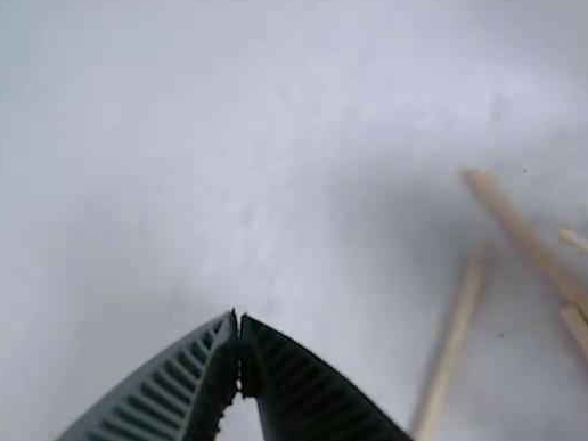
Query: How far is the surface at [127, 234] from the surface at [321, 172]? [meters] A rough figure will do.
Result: approximately 0.08 m
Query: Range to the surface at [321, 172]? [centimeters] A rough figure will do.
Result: approximately 20 cm
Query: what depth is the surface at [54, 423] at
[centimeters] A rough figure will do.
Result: approximately 17 cm
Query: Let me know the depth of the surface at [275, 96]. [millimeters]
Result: approximately 219 mm
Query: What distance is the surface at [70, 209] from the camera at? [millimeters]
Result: approximately 207 mm
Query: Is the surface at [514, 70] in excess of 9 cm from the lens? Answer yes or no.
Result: yes
